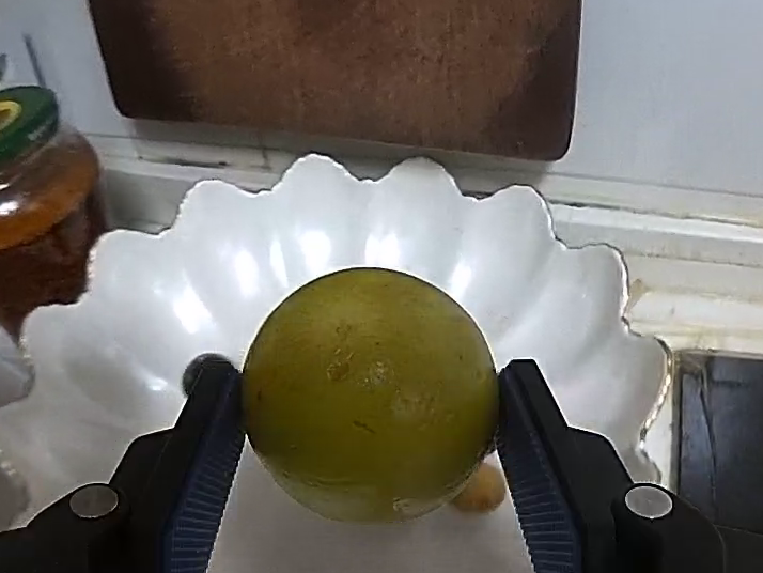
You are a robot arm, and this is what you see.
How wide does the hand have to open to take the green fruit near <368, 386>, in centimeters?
4.4 centimeters

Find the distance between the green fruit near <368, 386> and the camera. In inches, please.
4.0 inches

